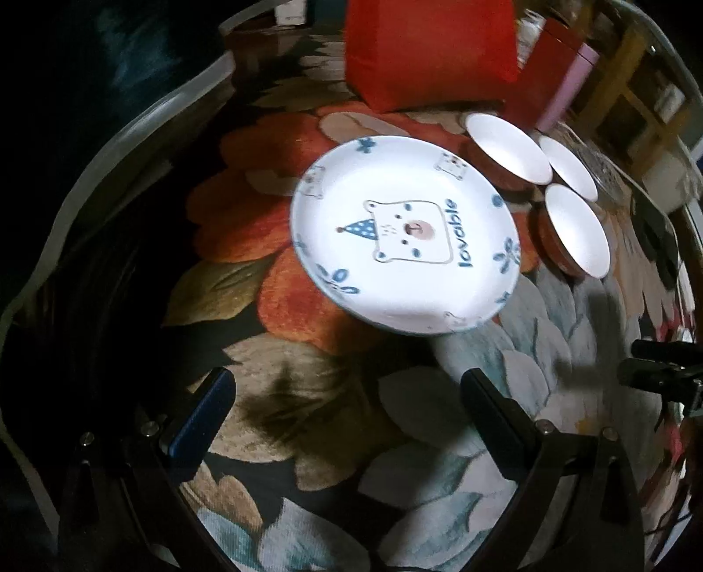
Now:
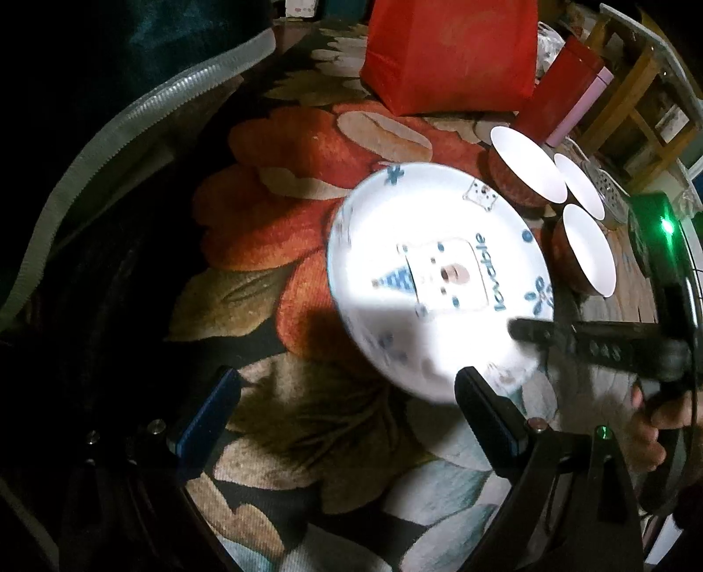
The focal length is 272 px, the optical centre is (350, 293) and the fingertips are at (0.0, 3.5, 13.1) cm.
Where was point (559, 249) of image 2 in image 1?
[544, 229]
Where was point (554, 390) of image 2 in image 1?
[544, 375]
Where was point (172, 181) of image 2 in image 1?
[170, 187]
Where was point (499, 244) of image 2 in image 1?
[470, 209]
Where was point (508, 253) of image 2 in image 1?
[478, 217]
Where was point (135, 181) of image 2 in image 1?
[139, 189]
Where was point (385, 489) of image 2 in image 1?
[359, 468]
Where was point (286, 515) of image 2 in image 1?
[263, 489]
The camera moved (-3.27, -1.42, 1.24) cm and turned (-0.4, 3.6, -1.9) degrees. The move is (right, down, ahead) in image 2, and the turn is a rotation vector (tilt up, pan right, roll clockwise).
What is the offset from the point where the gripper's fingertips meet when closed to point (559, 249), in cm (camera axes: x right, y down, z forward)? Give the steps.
Match in image 1: (544, 229)
Lens distortion: too large to triangulate
Depth ≈ 21.9 cm
Right of the camera ≈ 21.7 cm
Down from the camera ≈ -4.6 cm
Offset = (right, down, depth) - fingertips = (21.7, -4.6, 21.9) - (0.0, 3.5, 13.1) = (21.7, -8.1, 8.8) cm
Is that point where the fingertips would close? no
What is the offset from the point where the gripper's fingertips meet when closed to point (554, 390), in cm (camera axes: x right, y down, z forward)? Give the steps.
Match in image 1: (544, 375)
Lens distortion: too large to triangulate
Depth ≈ 19.6 cm
Right of the camera ≈ 19.8 cm
Down from the camera ≈ 9.4 cm
Offset = (right, down, depth) - fingertips = (19.8, 9.4, 19.6) - (0.0, 3.5, 13.1) = (19.8, 5.9, 6.5) cm
Is that point where the fingertips would close? no
